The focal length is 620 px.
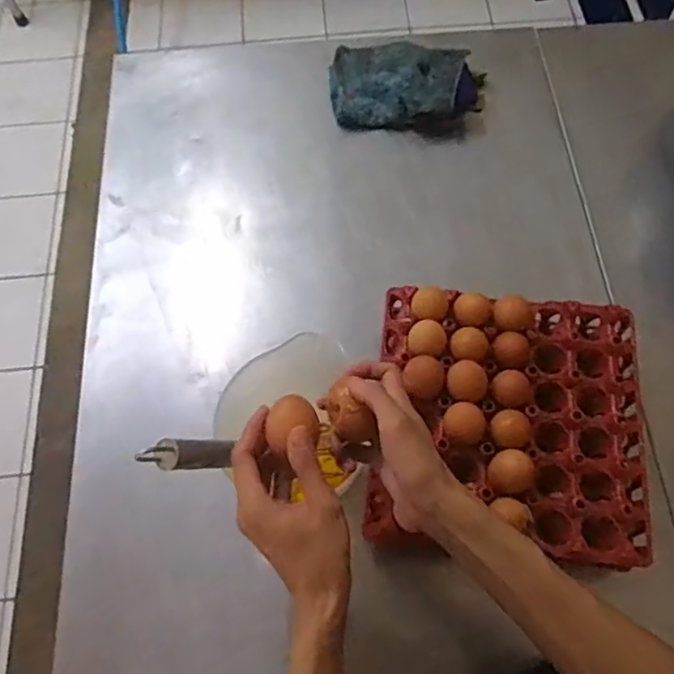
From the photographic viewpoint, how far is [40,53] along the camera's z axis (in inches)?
91.04

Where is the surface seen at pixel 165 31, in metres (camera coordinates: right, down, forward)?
(-0.632, -1.127, 2.326)

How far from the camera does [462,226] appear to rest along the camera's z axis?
882 mm

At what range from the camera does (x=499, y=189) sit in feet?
2.955

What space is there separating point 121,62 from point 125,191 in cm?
27.0

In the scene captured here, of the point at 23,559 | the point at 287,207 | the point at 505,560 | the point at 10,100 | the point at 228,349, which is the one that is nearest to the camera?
the point at 505,560

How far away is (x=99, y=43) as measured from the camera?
2.178 meters

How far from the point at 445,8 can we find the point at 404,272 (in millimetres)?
1874

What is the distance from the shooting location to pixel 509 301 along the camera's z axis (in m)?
0.699

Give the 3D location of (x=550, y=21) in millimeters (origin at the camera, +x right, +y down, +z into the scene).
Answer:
(800, -1181, 2319)

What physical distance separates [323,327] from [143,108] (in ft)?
1.538

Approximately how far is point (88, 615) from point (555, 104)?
3.116 ft

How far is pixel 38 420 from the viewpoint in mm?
1693

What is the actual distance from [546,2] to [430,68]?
1.722 meters

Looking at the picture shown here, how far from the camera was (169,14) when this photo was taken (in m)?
2.373

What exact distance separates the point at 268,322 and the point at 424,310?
0.227m

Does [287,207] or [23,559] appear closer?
[287,207]

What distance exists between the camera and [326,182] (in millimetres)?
928

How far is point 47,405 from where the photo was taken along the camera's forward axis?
1.698m

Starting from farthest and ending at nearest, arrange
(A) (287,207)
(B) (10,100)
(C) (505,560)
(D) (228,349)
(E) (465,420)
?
1. (B) (10,100)
2. (A) (287,207)
3. (D) (228,349)
4. (E) (465,420)
5. (C) (505,560)

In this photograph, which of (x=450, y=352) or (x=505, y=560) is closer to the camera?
(x=505, y=560)

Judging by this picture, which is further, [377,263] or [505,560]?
[377,263]

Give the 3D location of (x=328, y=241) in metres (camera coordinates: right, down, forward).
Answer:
(-0.012, -0.136, 0.891)
